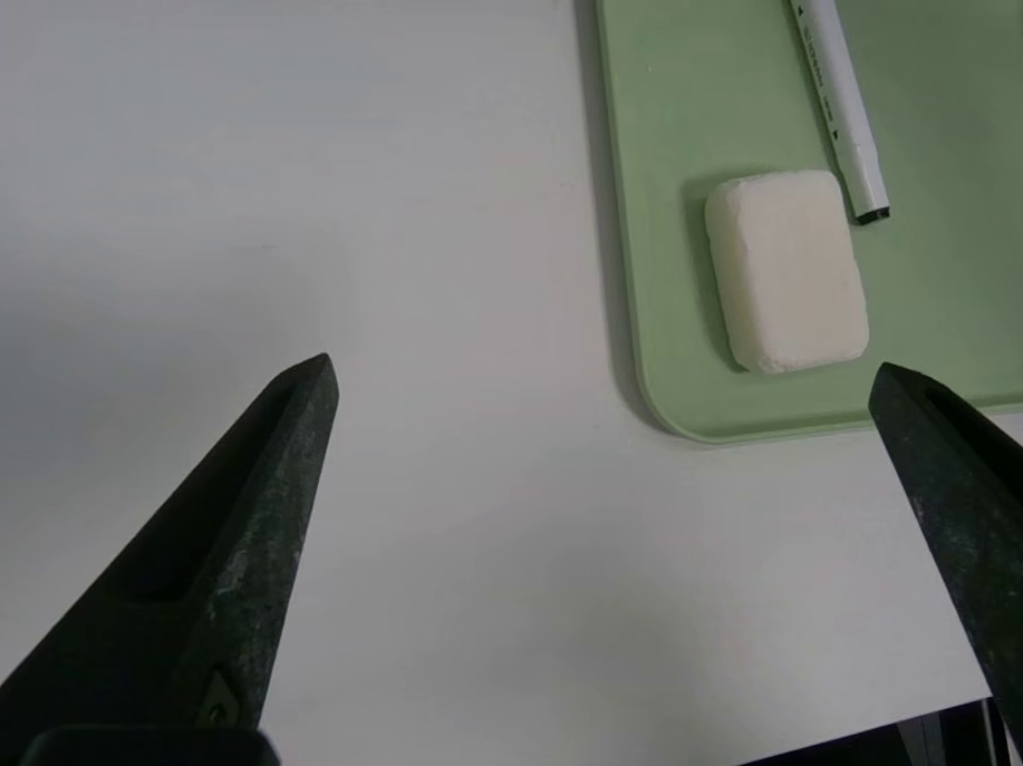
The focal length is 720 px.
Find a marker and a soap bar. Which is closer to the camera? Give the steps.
Marker: pixel (852, 163), depth ~ 33.8 cm
Soap bar: pixel (778, 230), depth ~ 30.6 cm
Comparison: 30.6 < 33.8
Closer to the camera: soap bar
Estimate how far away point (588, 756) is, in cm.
29.5
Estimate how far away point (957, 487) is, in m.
0.099
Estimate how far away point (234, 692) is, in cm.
8.2
